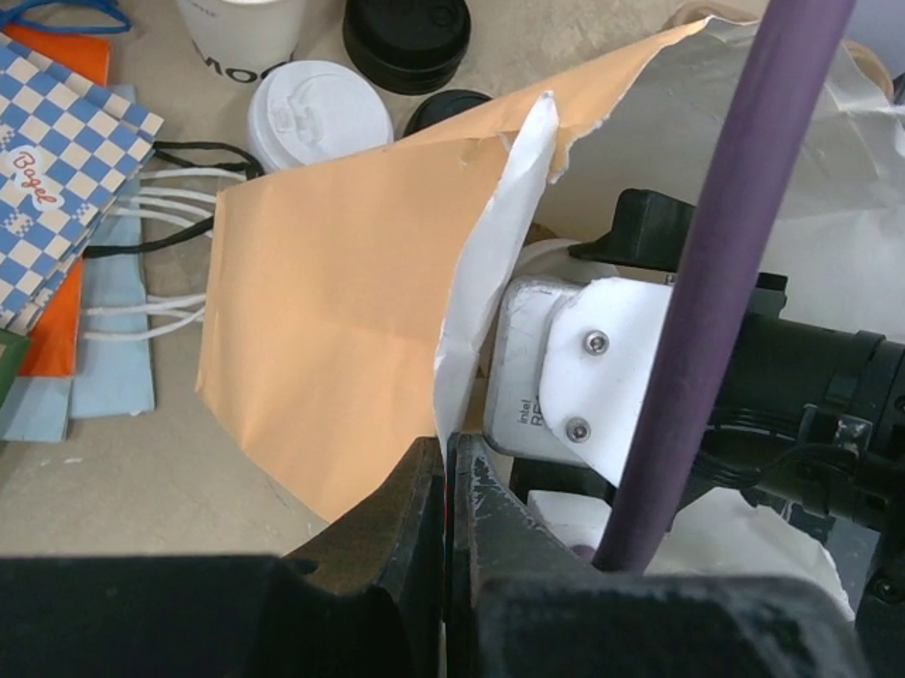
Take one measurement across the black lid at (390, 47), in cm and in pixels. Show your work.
Actual size ≈ 8.4 cm
Edges: (345, 47), (465, 47)
Size in the image = 465 − 345 = 120 px
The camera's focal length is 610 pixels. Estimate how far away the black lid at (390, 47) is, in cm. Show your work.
Depth = focal length × actual size ÷ size in the image = 610 × 8.4 ÷ 120 = 42.7 cm
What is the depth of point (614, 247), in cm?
19.3
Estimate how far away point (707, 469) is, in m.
0.20
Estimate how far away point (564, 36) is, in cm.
49.9
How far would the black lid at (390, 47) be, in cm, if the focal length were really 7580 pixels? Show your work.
Depth = focal length × actual size ÷ size in the image = 7580 × 8.4 ÷ 120 = 530.6 cm
